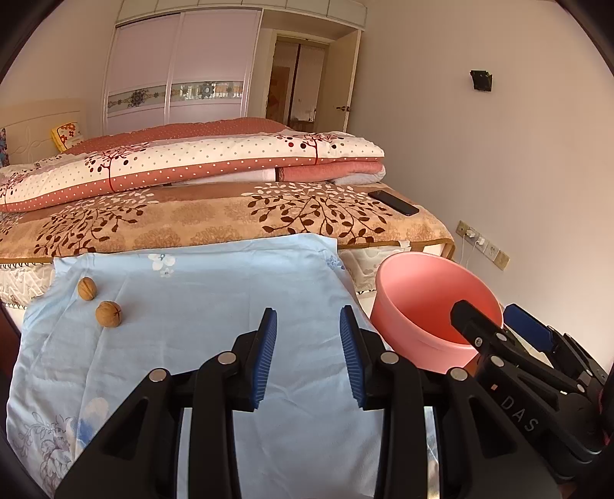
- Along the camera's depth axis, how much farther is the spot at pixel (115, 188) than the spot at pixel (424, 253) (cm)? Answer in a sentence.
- The spot at pixel (115, 188) sits deeper in the scene than the spot at pixel (424, 253), by 8.8 centimetres.
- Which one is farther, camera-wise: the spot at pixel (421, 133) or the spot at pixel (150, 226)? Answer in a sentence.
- Of the spot at pixel (421, 133) and the spot at pixel (150, 226), the more distant from the viewpoint is the spot at pixel (421, 133).
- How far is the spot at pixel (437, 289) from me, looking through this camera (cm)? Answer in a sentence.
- From the lens, the spot at pixel (437, 289) is about 40.5 centimetres away.
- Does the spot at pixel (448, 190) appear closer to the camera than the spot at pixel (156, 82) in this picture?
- yes
